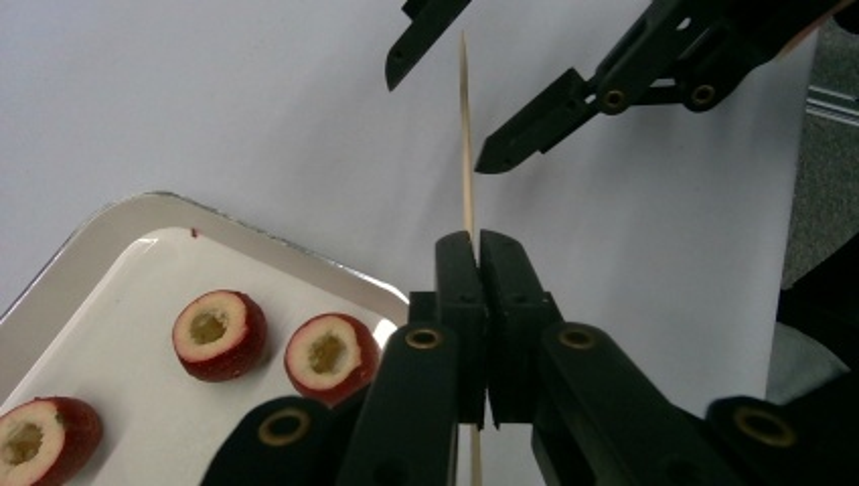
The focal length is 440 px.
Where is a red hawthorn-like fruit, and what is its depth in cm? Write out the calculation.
Location: (219, 329)
Endpoints: (207, 295), (234, 376)
Size in pixels = sqrt((234 - 207)^2 + (376 - 295)^2) = 85 px
Physical size: about 3.0 cm
Depth = focal length * physical size / size in pixels = 440 * 3.0 / 85 = 15.5 cm
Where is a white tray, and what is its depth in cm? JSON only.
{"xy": [159, 250], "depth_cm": 18.4}
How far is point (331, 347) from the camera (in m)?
0.15
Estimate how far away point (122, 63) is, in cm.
23.2
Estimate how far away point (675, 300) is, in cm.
17.0
